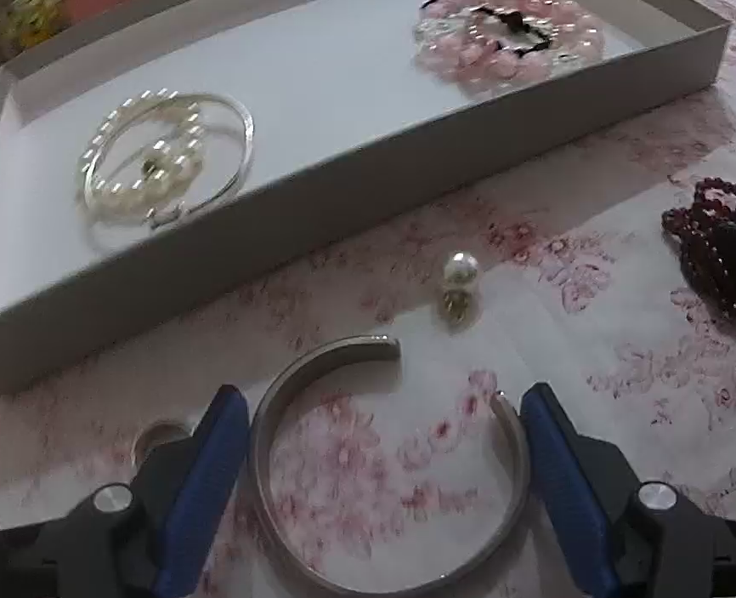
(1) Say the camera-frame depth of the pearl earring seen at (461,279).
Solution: Approx. 14.1cm
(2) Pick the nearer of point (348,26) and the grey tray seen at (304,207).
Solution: The grey tray seen at (304,207)
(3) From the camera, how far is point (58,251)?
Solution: Approx. 17.6cm
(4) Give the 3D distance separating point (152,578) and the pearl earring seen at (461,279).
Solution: Approx. 10.7cm
